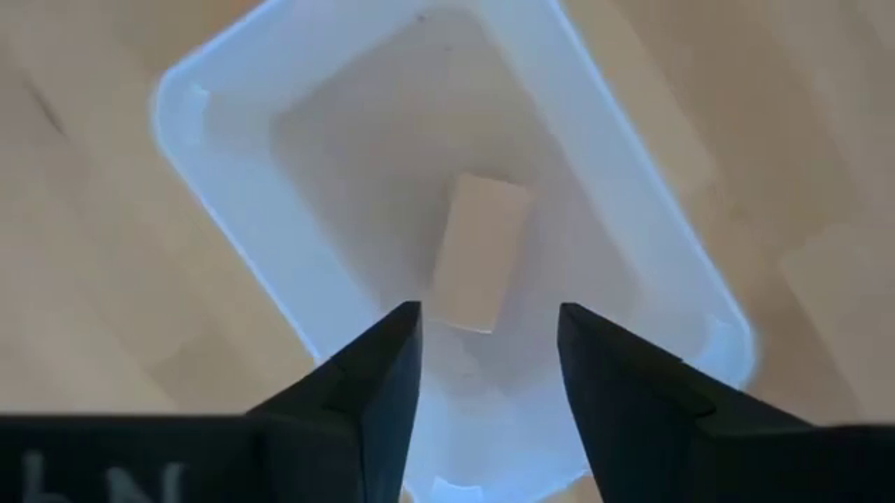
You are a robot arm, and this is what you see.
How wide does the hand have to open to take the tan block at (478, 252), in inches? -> Edge to edge, the tan block at (478, 252) spans 1.3in.
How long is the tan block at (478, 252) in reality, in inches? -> Lengthwise, the tan block at (478, 252) comes in at around 2.5in.
